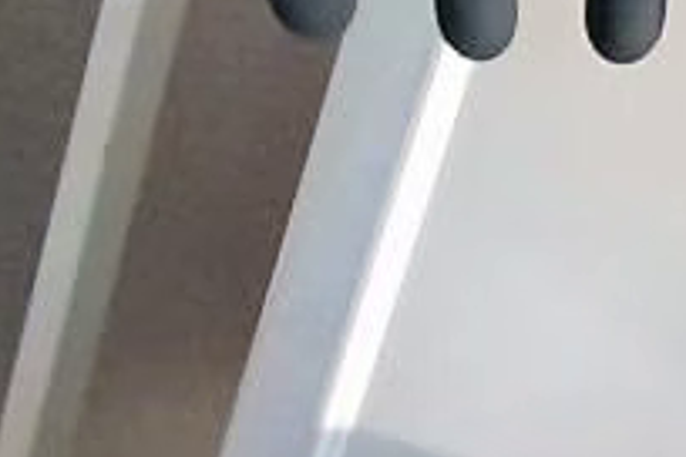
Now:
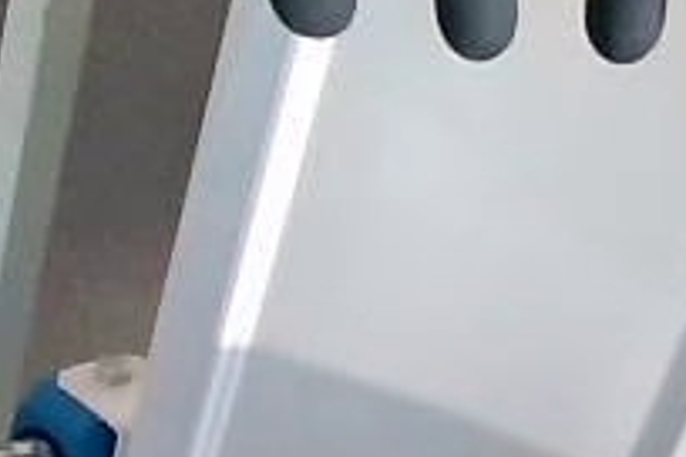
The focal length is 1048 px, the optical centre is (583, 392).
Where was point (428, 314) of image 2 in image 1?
[542, 422]
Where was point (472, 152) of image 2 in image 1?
[590, 262]
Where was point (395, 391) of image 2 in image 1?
out of view
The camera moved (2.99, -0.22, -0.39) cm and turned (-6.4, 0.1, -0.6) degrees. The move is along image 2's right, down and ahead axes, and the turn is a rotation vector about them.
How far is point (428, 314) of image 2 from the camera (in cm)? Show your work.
In image 1: (542, 422)
Lens distortion: small
Without the rotation = (542, 422) rotated by (6.4, -0.1, 0.6) degrees = (540, 304)
Disparity in x = 540 − 428 = 112 px
Pixels from centre = 540 − 583 = -43 px
Depth = (focal length × move right − pixels from centre × move ahead) ÷ disparity = (1048 × 2.99 − (-43) × (-0.39)) ÷ 112 = (3133.52 − 16.77) ÷ 112 = 3116.75 ÷ 112 = 27.8 cm
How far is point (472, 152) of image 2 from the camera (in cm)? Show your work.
In image 1: (590, 262)
Lens distortion: small
Without the rotation = (590, 262) rotated by (6.4, -0.1, 0.6) degrees = (590, 141)
Disparity in x = 590 − 472 = 118 px
Pixels from centre = 590 − 583 = 7 px
Depth = (focal length × move right − pixels from centre × move ahead) ÷ disparity = (1048 × 2.99 − 7 × (-0.39)) ÷ 118 = (3133.52 − (-2.73)) ÷ 118 = 3136.25 ÷ 118 = 26.6 cm
